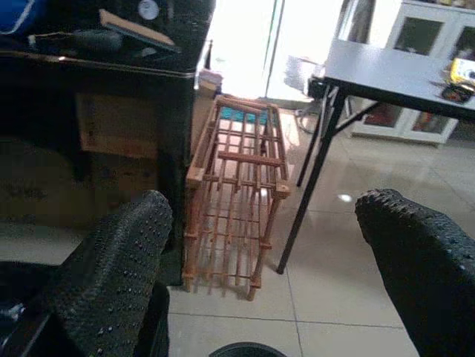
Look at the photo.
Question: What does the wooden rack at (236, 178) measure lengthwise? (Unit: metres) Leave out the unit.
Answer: 0.63

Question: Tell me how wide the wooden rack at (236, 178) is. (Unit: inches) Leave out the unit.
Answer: 9

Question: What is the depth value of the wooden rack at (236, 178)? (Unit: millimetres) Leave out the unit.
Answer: 719

